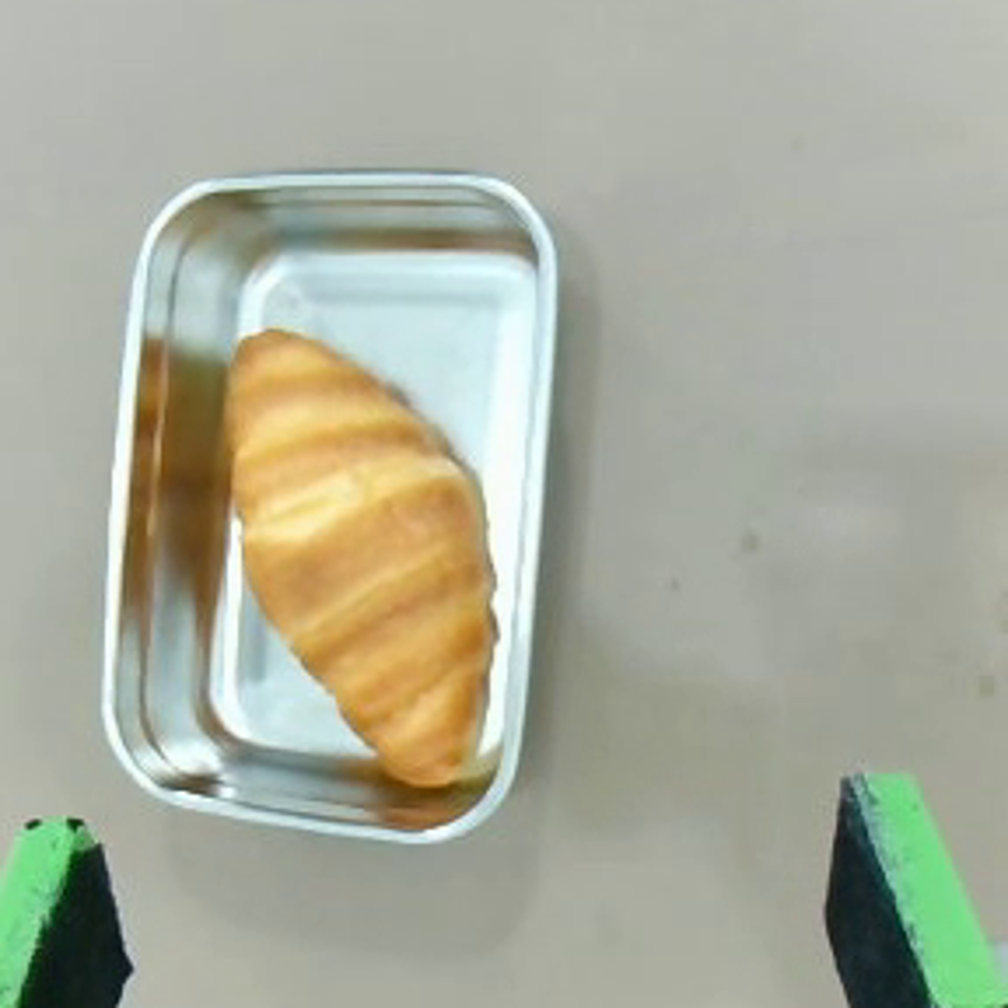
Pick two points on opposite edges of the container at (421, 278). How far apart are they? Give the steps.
Actual span ~ 19.0 cm
Edges: (303, 827), (351, 178)
Apparent span = sqrt((351 - 303)**2 + (827 - 178)**2) = 651 px
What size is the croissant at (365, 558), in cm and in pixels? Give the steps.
Actual span ~ 12.5 cm
Edges: (336, 356), (397, 779)
Apparent span = sqrt((397 - 336)**2 + (779 - 356)**2) = 427 px
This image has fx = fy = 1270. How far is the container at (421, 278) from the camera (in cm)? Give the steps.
Depth = focal length * actual span / apparent span = 1270 * 19.0 / 651 = 37.1 cm
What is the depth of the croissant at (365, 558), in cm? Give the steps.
Depth = focal length * actual span / apparent span = 1270 * 12.5 / 427 = 37.2 cm
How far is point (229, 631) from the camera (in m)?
0.405
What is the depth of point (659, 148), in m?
0.373
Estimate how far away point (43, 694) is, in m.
0.433
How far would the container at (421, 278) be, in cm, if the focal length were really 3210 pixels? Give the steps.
Depth = focal length * actual span / apparent span = 3210 * 19.0 / 651 = 93.7 cm
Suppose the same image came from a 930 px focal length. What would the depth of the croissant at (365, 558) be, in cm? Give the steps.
Depth = focal length * actual span / apparent span = 930 * 12.5 / 427 = 27.2 cm
